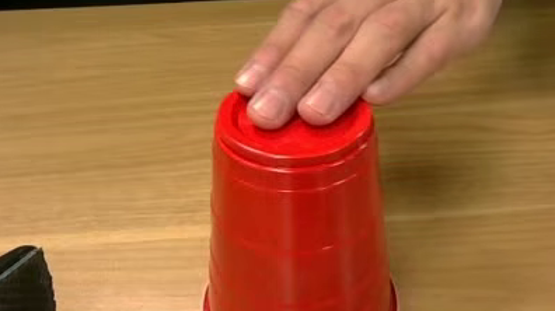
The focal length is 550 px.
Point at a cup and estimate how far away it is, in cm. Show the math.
Pixel: (302, 296)
Edges: (210, 239), (386, 250)
Apparent size = sqrt((386 - 210)^2 + (250 - 239)^2) = 176 px
True size ≈ 7.4 cm
Distance from the camera = focal length * true size / apparent size = 550 * 7.4 / 176 = 23.1 cm
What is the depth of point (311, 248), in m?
0.204
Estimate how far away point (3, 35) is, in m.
0.541
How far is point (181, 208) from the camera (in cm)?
33.0
